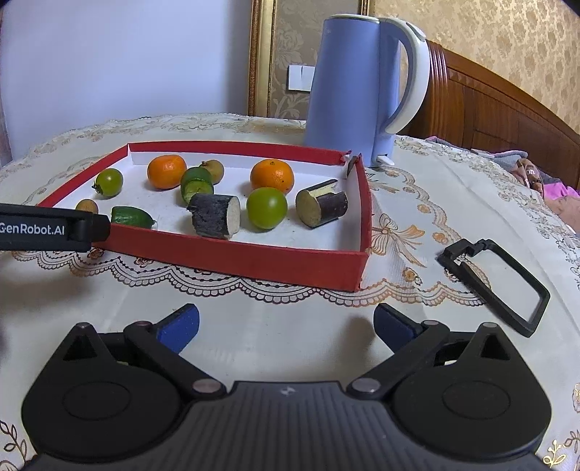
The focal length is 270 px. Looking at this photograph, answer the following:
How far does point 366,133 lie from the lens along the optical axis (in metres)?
0.36

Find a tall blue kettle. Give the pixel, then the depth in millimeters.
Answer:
(358, 90), 324 millimeters

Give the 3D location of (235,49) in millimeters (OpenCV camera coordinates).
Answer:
(-185, -686, 775)

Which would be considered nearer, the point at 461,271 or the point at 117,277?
the point at 117,277

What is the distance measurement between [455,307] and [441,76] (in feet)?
3.35

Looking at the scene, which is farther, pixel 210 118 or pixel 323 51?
pixel 210 118

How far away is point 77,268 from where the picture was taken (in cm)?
17.7

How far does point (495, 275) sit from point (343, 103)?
0.956 ft

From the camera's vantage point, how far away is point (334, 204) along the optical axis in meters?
0.23

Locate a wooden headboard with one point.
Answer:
(508, 120)

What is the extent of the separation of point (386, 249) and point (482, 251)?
119mm

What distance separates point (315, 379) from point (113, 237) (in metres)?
0.18

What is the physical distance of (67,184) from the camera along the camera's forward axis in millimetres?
233

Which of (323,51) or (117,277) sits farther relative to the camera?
(323,51)

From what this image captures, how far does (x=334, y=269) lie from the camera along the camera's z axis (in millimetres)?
169

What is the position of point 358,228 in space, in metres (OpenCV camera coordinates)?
(0.059, -0.011, 0.216)

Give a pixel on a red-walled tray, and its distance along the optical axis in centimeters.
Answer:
[236,255], 17.1 centimeters

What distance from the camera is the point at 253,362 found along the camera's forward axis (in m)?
0.14

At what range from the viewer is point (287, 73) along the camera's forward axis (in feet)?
2.57

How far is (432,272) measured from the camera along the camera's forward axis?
8.07 inches
